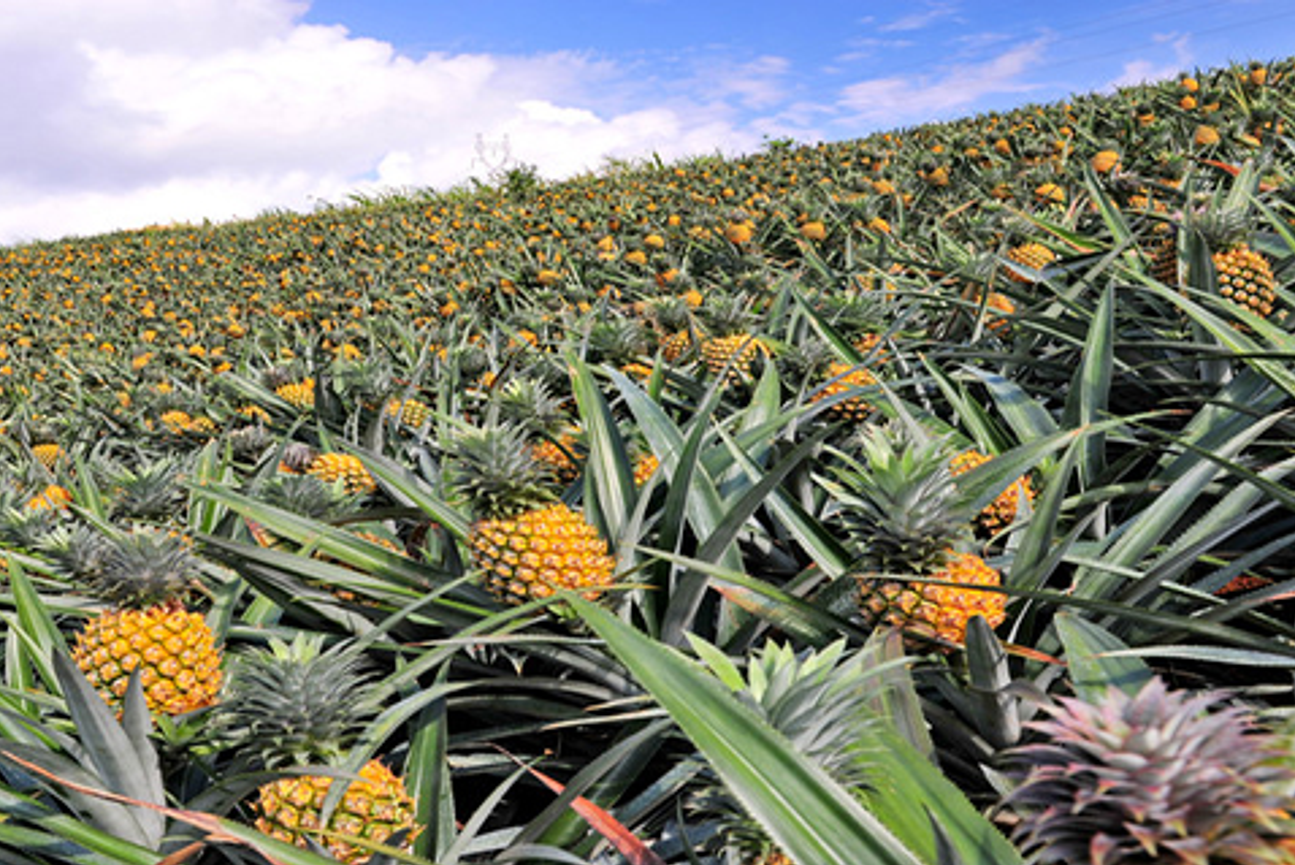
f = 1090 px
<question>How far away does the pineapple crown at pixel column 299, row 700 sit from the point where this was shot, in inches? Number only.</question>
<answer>35.5</answer>
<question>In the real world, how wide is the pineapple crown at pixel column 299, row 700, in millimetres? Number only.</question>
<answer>135</answer>
